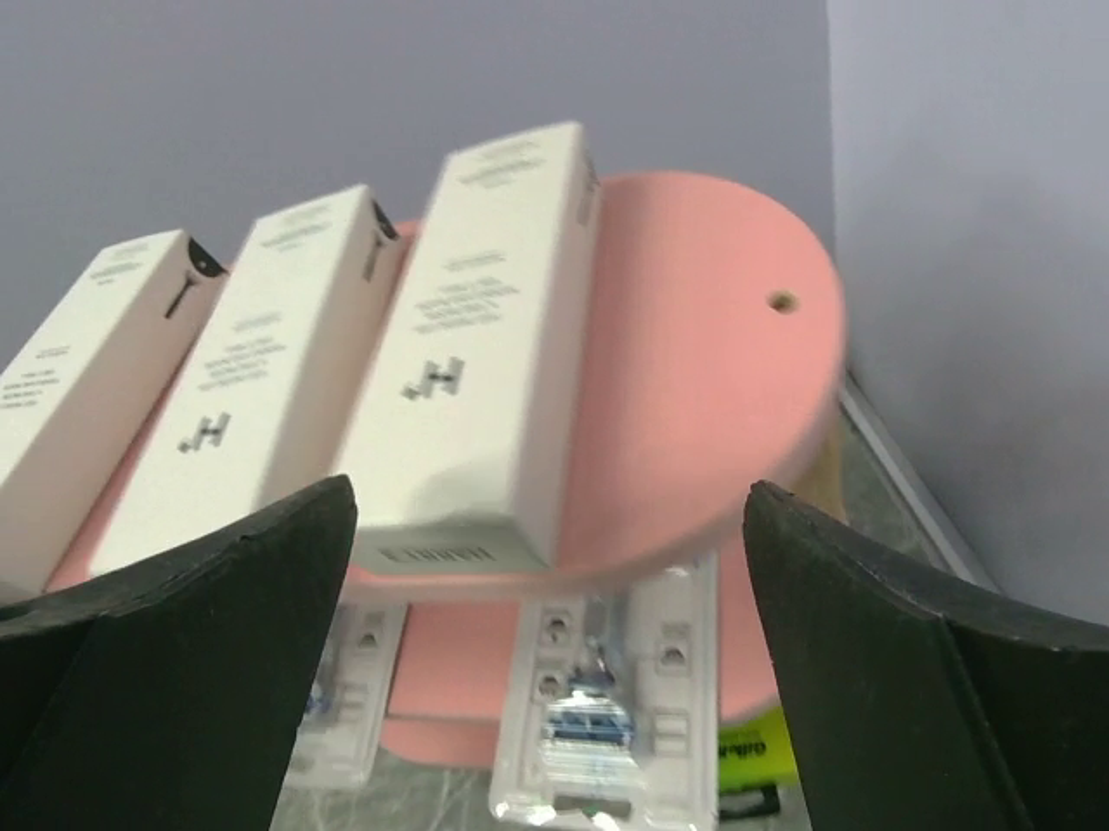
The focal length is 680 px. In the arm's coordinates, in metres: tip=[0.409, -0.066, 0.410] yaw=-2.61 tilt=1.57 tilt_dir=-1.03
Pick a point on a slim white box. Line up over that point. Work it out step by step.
Slim white box: pixel (248, 431)
Where the gripper would land: (603, 579)
Offset right in the image ≈ -0.100 m
Offset up in the image ≈ 0.046 m
Image right, in the arm's axes = (cos(yaw), sin(yaw)) = (cos(-2.61), sin(-2.61)) = (-0.862, -0.507)
Image up, in the arm's axes = (-sin(yaw), cos(yaw)) = (0.507, -0.862)
Move = offset right · image right + offset up · image up = -0.100 · (-0.862, -0.507) + 0.046 · (0.507, -0.862) = (0.110, 0.011) m
Goal = tip + move = (0.409, -0.066) + (0.110, 0.011) = (0.519, -0.055) m
Length of the move = √(0.110² + 0.011²) = 0.111 m
Lined up before moving (within 0.02 m)? 0.111 ≥ 0.02, so no
